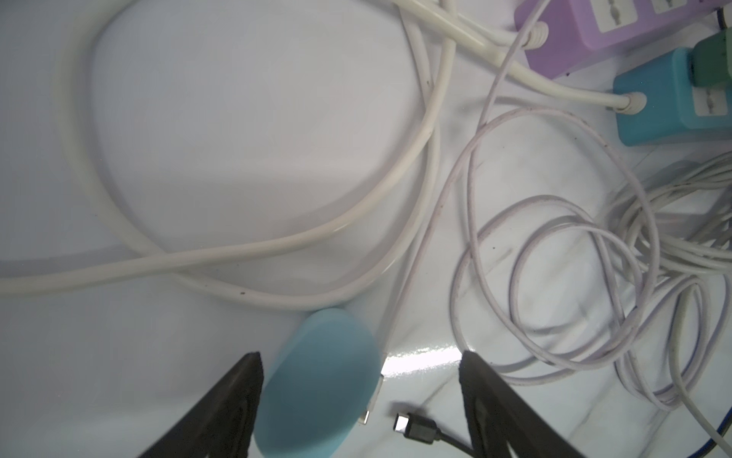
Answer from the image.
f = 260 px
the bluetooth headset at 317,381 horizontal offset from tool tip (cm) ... left 1.7
